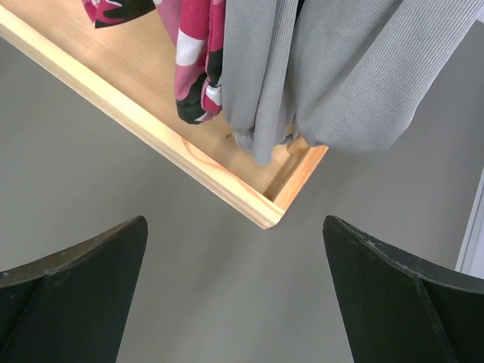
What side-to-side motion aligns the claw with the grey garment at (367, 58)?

Right 5.6 cm.

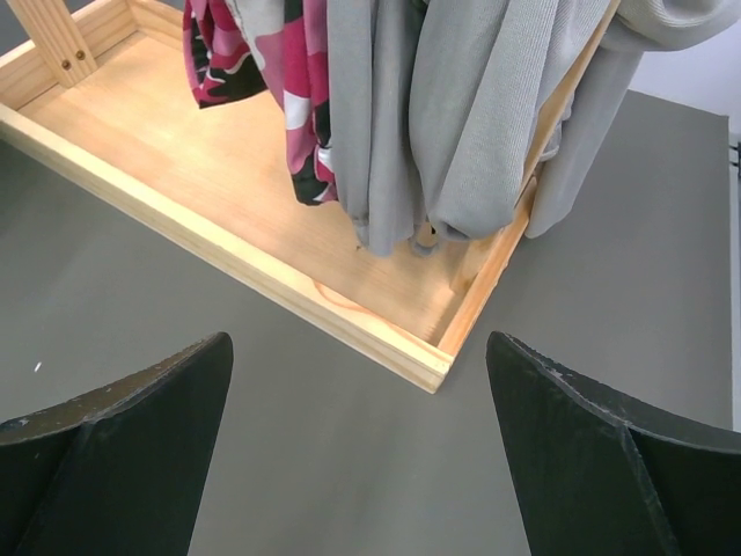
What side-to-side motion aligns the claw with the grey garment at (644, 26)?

Right 13.7 cm.

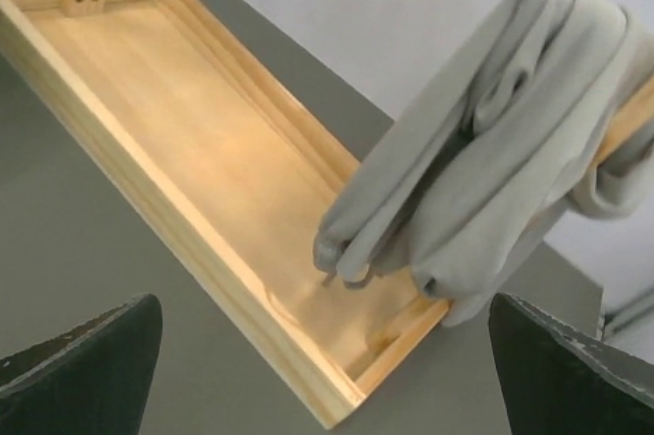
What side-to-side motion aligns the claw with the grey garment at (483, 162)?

Right 9.5 cm.

